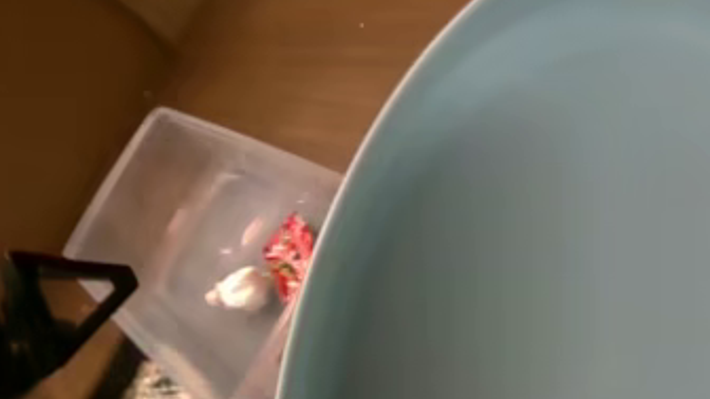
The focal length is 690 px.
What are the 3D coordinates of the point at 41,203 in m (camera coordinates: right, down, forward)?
(-0.416, 0.006, 0.866)

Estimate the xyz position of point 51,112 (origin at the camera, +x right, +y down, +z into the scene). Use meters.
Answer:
(-0.399, -0.114, 0.858)

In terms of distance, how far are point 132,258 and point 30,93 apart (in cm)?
30.7

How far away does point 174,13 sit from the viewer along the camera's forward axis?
0.935 m

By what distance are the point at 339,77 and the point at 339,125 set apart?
62 mm

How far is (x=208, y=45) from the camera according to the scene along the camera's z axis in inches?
34.74

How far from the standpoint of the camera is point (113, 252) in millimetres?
665

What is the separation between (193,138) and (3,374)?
350mm

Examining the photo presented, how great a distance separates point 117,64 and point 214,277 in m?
0.412

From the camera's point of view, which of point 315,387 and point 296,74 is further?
point 296,74

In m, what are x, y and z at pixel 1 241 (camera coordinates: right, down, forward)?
(-0.456, 0.055, 0.836)

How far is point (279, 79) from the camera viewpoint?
74.9 centimetres

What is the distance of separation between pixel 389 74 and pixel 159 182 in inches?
9.95

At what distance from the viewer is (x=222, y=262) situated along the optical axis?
66.1 centimetres

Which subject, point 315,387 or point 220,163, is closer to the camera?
point 315,387

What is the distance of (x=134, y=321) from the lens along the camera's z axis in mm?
563

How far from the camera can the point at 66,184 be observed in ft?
2.903

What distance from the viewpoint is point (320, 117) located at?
0.678 m

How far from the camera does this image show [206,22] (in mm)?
914
